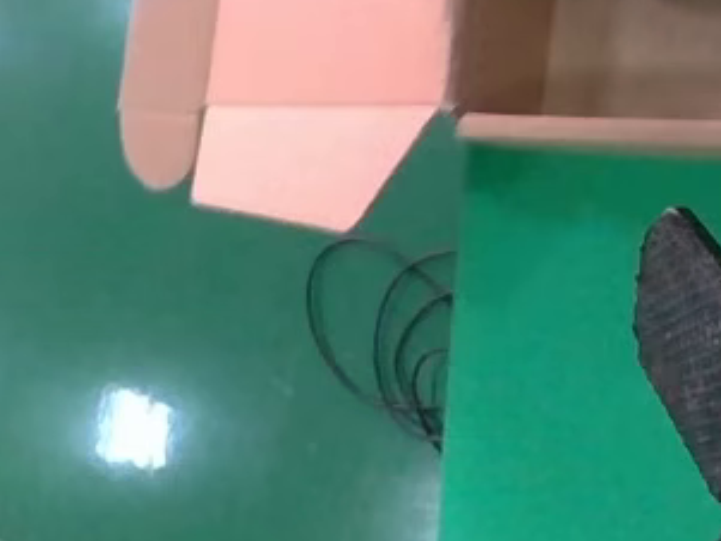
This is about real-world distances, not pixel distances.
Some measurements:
From the spot at (616, 96) to the spot at (633, 3) it is 3cm.
From the spot at (679, 120) to the spot at (710, 20) it is 3cm.
The range from the camera to the spot at (633, 3) is 36cm.
The depth of the spot at (612, 353) is 36cm.
The camera sees the spot at (679, 120) at a depth of 35cm.
